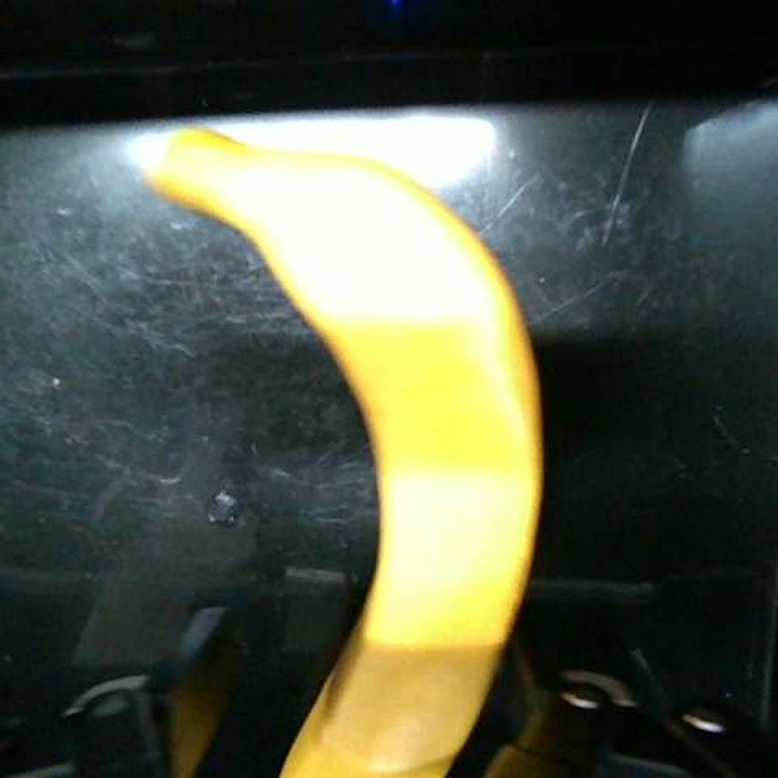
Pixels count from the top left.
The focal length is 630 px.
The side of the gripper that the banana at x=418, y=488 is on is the right.
